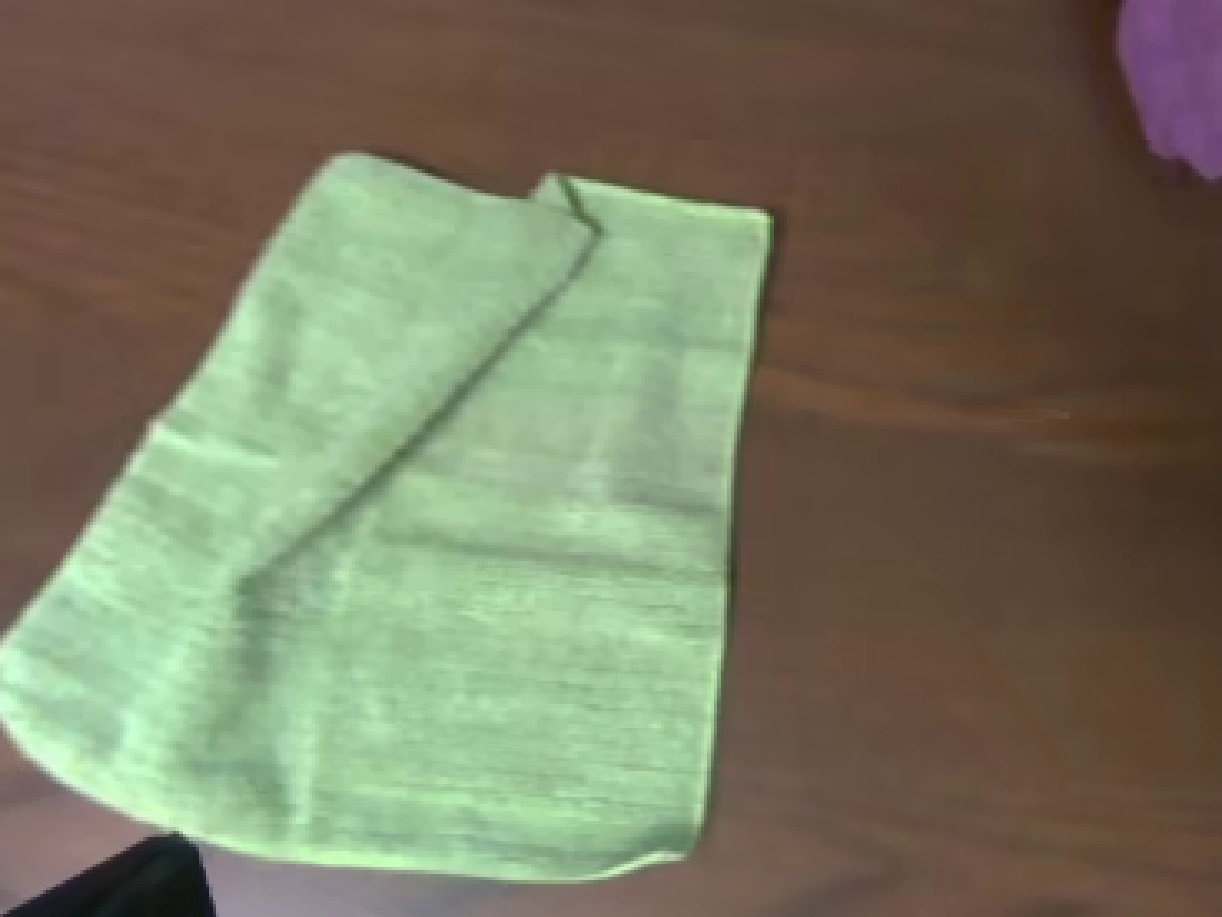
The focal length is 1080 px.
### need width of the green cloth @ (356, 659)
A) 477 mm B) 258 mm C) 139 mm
B) 258 mm

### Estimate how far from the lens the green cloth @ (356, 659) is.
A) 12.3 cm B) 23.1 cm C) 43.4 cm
C) 43.4 cm

